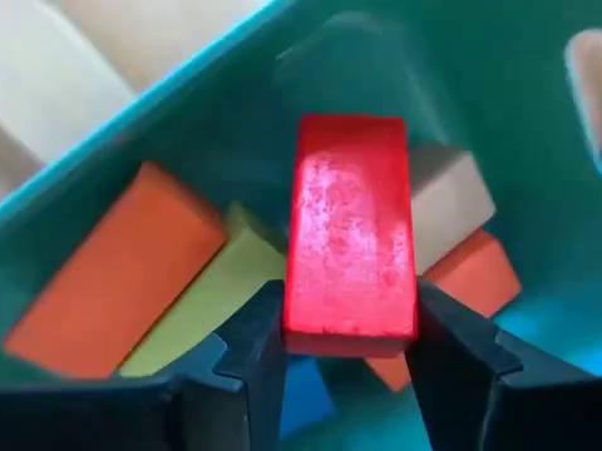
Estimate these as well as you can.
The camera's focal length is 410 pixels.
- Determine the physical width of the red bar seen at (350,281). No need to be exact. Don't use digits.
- twenty-eight millimetres
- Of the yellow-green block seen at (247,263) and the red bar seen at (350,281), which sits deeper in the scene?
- the yellow-green block
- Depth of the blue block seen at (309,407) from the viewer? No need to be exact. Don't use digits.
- one hundred sixty millimetres
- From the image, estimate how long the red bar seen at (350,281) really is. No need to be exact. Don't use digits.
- sixty-two millimetres
